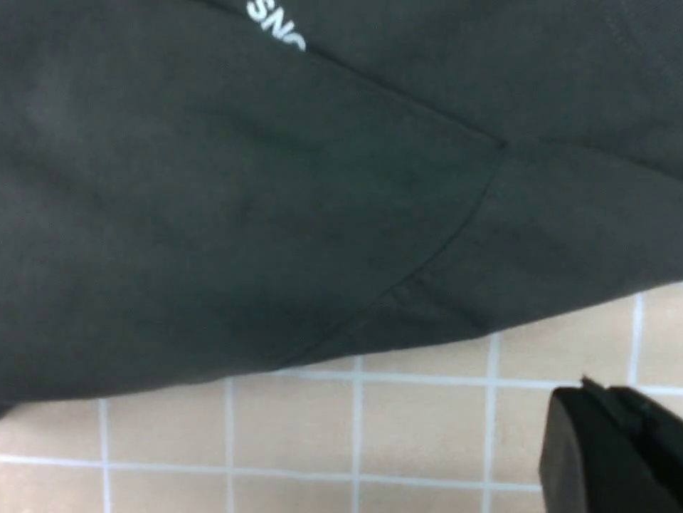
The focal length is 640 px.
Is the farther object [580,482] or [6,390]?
[6,390]

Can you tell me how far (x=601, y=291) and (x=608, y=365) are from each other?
25 mm

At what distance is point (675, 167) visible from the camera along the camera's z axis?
0.668 feet

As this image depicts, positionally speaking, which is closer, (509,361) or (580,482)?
(580,482)

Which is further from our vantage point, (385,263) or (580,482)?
(385,263)

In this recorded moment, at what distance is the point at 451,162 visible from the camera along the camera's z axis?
8.41 inches

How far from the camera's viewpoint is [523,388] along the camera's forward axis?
0.219 metres

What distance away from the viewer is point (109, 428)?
243 millimetres

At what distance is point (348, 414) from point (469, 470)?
47 mm

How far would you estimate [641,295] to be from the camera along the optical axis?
0.688 ft

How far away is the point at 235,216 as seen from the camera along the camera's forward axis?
223mm

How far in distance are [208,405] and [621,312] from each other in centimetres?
14.7

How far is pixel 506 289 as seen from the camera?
21.5 cm

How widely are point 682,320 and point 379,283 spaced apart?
100 mm

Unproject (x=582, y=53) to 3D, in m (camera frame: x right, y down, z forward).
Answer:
(0.076, -0.064, 0.205)

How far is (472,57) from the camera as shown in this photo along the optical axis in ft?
0.685

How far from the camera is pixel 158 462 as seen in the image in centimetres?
24.2

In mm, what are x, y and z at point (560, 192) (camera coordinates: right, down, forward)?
(72, -21, 211)

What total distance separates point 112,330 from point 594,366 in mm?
168

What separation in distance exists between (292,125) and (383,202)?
40mm

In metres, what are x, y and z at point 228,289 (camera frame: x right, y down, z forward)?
(-0.040, 0.012, 0.228)
